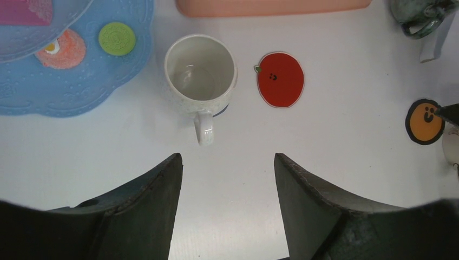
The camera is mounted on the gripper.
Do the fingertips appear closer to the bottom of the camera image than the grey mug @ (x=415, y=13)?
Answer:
Yes
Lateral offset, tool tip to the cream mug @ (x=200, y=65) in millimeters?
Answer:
Left 41mm
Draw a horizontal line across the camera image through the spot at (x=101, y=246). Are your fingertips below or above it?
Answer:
Above
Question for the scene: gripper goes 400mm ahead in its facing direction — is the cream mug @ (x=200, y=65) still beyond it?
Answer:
No
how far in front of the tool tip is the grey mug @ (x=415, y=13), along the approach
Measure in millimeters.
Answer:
301mm
